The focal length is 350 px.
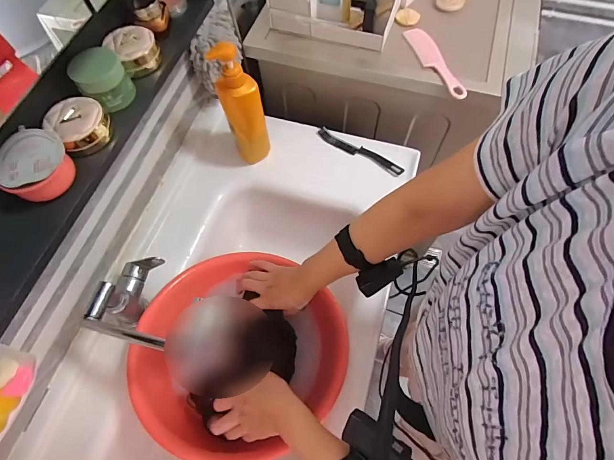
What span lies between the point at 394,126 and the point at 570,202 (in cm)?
64.1

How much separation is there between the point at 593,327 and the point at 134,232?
71.7 centimetres

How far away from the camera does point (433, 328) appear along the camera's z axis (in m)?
0.399

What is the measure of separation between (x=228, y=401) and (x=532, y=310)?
424 millimetres

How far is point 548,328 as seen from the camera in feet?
0.766

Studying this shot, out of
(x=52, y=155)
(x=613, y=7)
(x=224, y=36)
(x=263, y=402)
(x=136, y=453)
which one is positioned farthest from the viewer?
(x=613, y=7)

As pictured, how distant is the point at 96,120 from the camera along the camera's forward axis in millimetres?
447

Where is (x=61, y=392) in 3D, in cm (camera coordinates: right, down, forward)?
(-43.0, 28.6, 62.0)

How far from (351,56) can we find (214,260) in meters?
0.518

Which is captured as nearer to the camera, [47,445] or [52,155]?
[52,155]

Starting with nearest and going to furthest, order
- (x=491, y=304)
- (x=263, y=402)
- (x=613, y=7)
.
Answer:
(x=491, y=304)
(x=263, y=402)
(x=613, y=7)

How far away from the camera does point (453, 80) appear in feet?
2.297

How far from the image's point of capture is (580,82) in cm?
23.0

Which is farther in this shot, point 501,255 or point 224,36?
point 224,36

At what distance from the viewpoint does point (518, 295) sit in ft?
0.865

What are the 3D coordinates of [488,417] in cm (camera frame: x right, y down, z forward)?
(13.7, 14.2, 26.8)

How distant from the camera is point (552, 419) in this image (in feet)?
0.732

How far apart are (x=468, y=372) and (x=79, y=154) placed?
1.636 feet

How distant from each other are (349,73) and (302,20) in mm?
151

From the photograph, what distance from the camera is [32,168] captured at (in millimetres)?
399

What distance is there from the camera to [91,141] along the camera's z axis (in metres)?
0.449

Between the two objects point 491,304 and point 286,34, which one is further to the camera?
point 286,34

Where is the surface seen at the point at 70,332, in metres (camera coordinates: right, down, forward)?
(-0.408, 0.177, 0.610)
